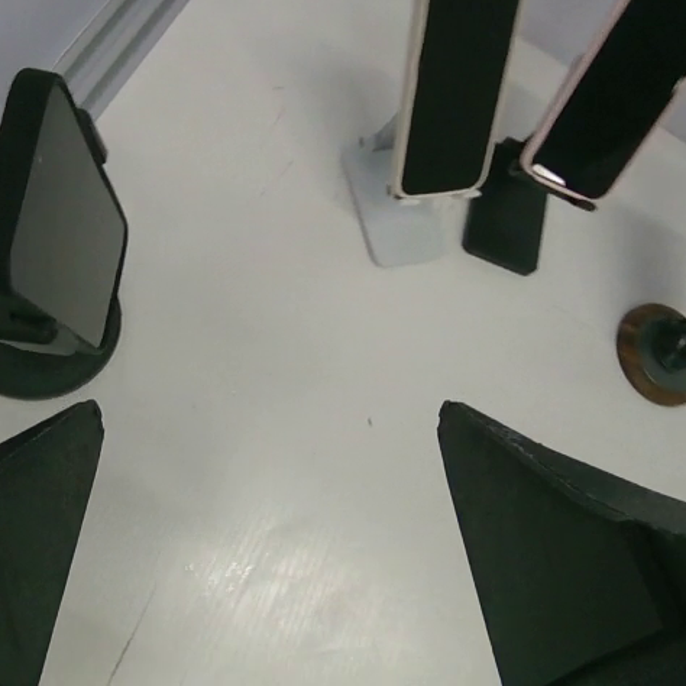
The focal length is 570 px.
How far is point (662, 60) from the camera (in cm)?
38.0
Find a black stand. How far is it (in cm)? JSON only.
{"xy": [13, 374], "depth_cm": 36.6}
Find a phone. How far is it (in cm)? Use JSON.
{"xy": [624, 84], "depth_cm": 38.8}
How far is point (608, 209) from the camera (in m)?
0.531
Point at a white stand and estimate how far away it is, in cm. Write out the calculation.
Position in the image: (403, 230)
Endpoints: (372, 136), (414, 262)
Size in the image = √((414 − 372)² + (262 − 136)²) = 133 px
Real size ≈ 10.7 cm
Distance = focal length × real size ÷ size in the image = 570 × 10.7 ÷ 133 = 45.9 cm
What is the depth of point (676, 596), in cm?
6.1
